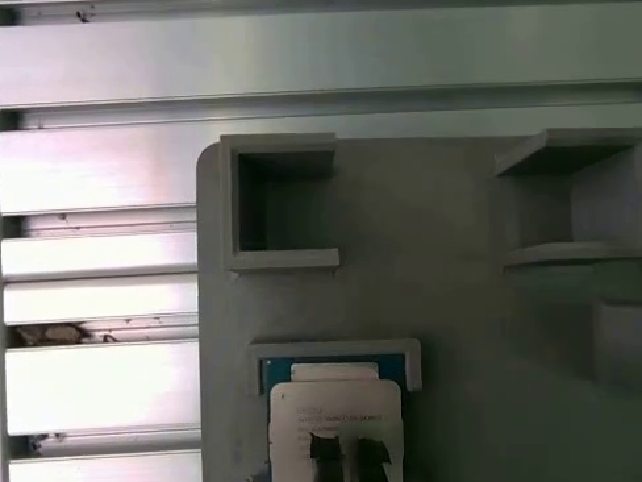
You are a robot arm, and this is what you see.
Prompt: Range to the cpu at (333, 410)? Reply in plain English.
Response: The depth of the cpu at (333, 410) is 16.7 cm.

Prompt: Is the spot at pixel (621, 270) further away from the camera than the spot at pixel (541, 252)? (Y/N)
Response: Y.

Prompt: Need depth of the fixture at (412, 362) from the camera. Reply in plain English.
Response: The fixture at (412, 362) has a depth from the camera of 17.1 cm.

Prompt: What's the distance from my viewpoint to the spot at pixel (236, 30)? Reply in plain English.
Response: The estimated depth of the spot at pixel (236, 30) from the camera is 19.8 cm.

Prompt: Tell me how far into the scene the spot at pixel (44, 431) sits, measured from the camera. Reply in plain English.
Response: The estimated depth of the spot at pixel (44, 431) from the camera is 18.4 cm.

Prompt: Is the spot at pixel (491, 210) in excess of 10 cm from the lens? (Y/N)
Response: Y.

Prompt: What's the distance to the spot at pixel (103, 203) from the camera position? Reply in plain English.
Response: Relative to the camera, the spot at pixel (103, 203) sits at a depth of 19.1 cm.

